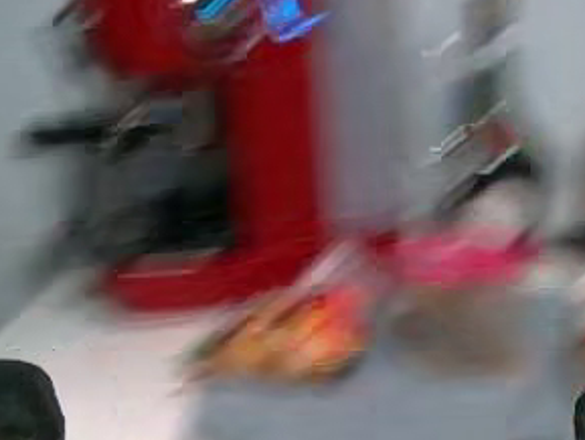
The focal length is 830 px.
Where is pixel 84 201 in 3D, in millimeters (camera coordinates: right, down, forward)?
(-182, -15, 715)

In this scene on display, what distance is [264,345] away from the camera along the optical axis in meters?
0.438

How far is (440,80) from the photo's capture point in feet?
2.564

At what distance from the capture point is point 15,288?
85.0 centimetres

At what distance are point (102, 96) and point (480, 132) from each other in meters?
0.334

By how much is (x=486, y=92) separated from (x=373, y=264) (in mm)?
310

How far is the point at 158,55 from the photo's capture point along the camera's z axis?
0.614 metres

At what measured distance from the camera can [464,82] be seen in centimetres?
77.3

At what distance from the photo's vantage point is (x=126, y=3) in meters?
0.607

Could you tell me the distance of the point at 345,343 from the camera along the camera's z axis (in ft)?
1.426

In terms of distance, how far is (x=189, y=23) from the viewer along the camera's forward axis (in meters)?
0.603

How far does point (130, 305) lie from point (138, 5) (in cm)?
22.7

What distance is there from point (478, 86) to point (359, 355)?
0.375 meters

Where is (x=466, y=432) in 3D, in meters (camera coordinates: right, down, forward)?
(0.079, 0.097, 0.372)

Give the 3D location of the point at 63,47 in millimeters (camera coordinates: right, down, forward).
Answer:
(-189, -140, 690)

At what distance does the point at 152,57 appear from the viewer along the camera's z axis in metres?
0.615

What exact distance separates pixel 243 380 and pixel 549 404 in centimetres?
15.5
